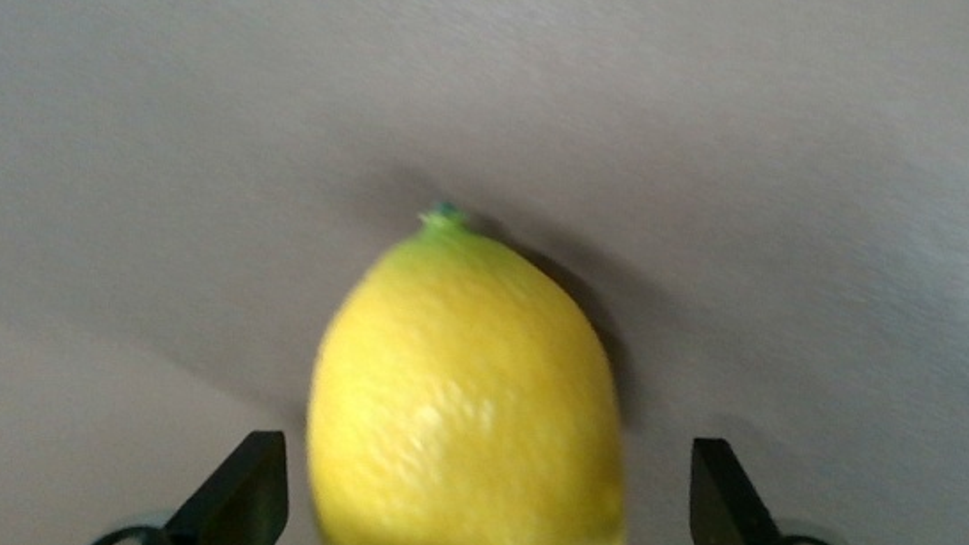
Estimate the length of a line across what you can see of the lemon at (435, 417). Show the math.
Real span ≈ 6.0 cm
Opposite edges: (309, 417), (616, 417)
Span in the image = 616 − 309 = 307 px
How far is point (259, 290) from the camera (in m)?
0.168
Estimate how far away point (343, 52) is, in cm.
15.5
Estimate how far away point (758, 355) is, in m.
0.160
